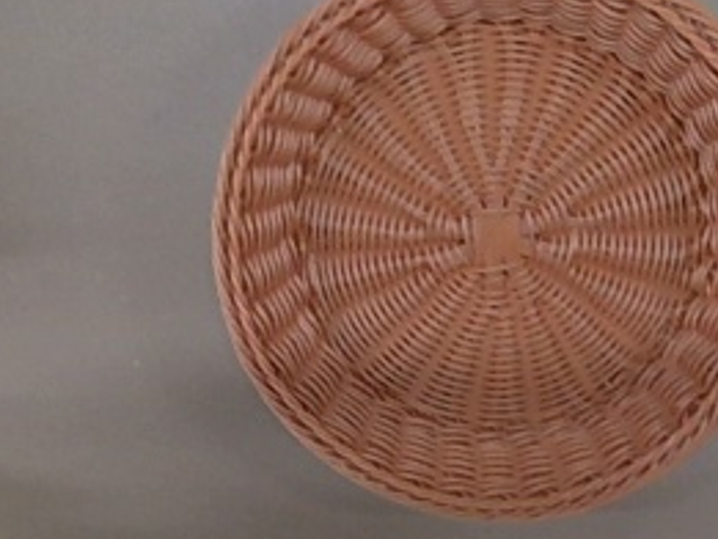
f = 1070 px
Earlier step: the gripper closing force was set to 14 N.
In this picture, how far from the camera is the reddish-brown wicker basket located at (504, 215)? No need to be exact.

About 23 inches

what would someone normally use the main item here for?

Holding or serving items such as bread or fruit

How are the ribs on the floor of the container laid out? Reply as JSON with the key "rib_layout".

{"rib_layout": "radiating outward from the center"}

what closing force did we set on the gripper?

14 N

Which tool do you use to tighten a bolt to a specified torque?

A torque wrench

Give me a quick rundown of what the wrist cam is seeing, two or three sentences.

A round, reddish-brown woven basket sits on a plain grey surface, seen from above. It looks empty, and its top and right side run out of the frame. The rest of the surface in view is bare.

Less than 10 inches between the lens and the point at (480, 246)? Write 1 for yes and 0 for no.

0

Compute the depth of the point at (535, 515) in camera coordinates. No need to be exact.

About 22 inches

